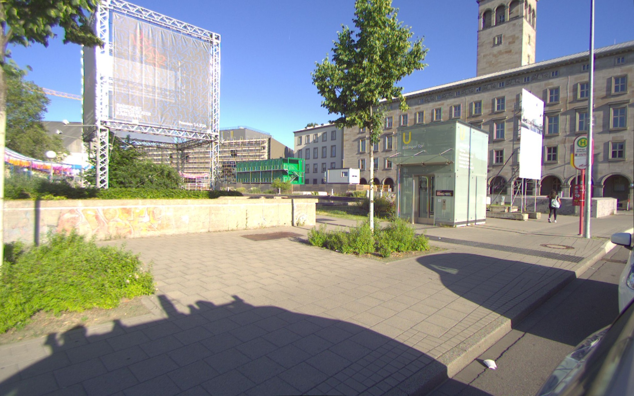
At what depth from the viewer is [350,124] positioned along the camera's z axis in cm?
855

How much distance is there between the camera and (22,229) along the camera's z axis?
678 centimetres

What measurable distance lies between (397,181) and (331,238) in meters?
8.34

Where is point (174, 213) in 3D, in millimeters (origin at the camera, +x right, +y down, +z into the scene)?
(-3698, 488, 8779)

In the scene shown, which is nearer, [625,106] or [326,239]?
[326,239]

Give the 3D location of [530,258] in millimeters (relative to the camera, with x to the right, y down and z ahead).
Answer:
(4790, 1352, 7206)

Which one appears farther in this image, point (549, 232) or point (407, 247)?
point (549, 232)

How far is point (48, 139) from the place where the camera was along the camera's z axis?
59724 millimetres

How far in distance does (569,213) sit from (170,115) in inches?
1069

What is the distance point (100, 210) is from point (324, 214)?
1030 centimetres

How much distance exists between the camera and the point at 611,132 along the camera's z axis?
4309cm

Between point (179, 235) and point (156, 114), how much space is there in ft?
27.0

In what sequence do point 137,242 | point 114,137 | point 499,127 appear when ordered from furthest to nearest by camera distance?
point 499,127
point 114,137
point 137,242

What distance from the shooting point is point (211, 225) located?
9509 millimetres

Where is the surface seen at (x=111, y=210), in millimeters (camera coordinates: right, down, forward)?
(-4792, 368, 7820)

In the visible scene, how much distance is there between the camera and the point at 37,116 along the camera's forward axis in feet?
209

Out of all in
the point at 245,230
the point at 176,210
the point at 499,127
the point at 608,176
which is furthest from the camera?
the point at 499,127

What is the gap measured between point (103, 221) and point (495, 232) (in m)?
12.0

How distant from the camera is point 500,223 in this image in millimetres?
14729

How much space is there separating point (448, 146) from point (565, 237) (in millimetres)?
5087

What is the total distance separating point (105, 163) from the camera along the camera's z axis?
1363cm

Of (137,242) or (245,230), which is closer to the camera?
(137,242)

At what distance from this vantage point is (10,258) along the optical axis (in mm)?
4472
